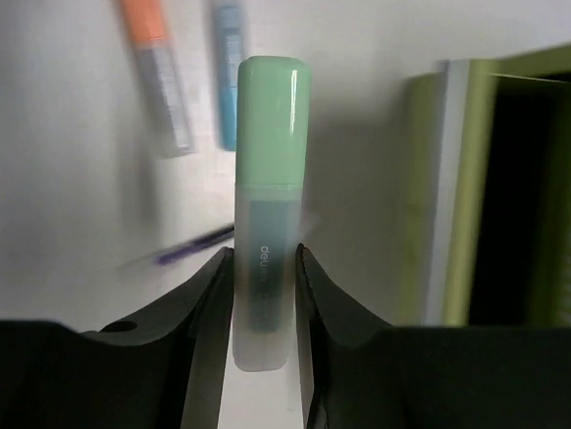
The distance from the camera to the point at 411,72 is 32.9 cm.
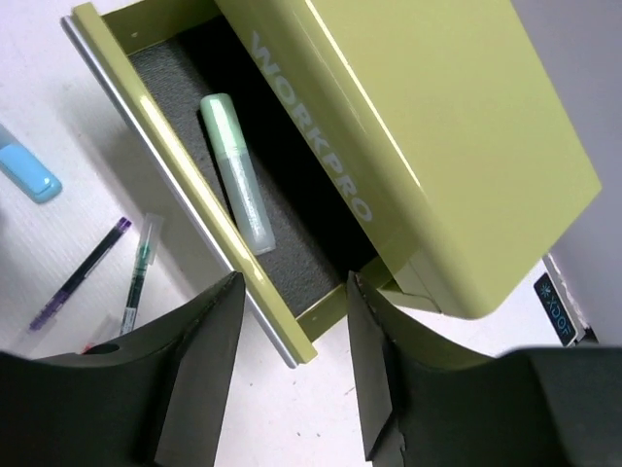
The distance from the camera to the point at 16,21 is 31.0 cm.
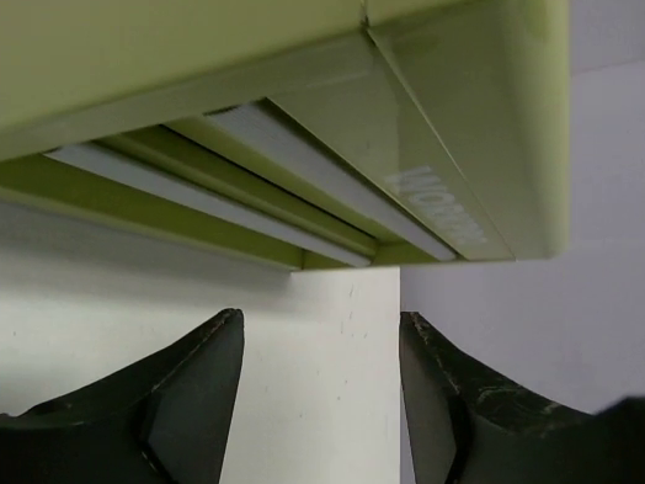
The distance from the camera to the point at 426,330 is 12.0 cm.
